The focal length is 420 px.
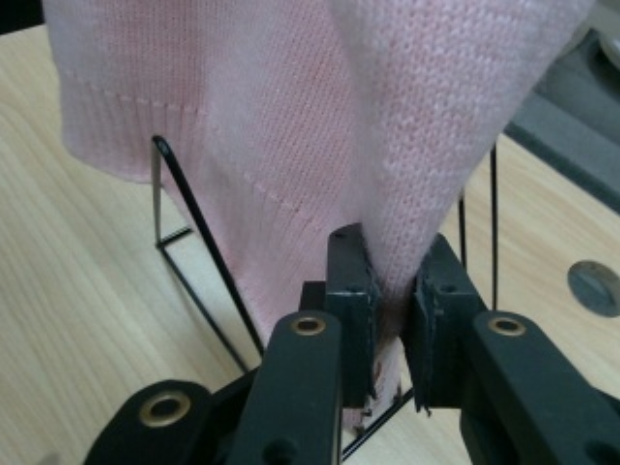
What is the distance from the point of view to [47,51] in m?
0.435

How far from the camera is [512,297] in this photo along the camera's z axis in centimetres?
30.1

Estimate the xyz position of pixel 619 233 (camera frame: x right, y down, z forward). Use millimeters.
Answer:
(268, 1, 340)

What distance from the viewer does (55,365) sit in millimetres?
266

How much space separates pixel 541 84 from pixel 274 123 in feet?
5.307

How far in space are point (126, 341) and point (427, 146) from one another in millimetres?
257

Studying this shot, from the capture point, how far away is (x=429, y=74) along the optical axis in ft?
0.215

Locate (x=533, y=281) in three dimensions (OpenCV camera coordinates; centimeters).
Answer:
(17.3, 3.8, 31.0)

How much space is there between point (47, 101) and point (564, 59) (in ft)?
5.708

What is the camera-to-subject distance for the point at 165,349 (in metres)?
0.272

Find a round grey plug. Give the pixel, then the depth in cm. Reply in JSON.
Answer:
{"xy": [599, 287], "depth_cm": 31.1}

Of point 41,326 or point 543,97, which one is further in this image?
point 543,97

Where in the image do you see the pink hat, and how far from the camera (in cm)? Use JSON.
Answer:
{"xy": [278, 95], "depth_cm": 11.9}

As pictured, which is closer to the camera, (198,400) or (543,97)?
(198,400)

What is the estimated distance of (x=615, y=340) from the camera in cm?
28.5

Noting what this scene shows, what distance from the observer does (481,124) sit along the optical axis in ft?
0.232

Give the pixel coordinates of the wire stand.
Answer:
(194, 223)

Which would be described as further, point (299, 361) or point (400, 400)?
point (400, 400)

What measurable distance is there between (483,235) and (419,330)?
0.279 metres

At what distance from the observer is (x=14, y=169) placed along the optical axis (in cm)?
34.9
